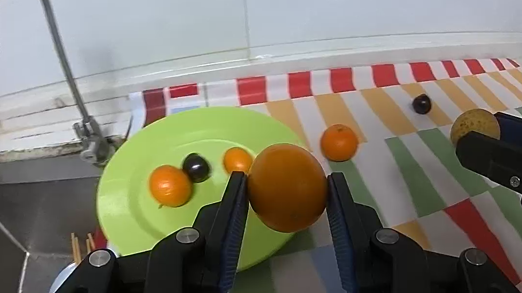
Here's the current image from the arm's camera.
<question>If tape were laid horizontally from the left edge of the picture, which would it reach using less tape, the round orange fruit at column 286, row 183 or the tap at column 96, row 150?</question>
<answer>the tap</answer>
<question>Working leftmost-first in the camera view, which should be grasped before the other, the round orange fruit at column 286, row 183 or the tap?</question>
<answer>the tap</answer>
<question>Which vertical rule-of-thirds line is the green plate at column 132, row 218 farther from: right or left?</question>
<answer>right</answer>
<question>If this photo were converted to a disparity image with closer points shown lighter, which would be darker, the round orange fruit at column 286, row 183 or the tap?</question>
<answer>the tap</answer>
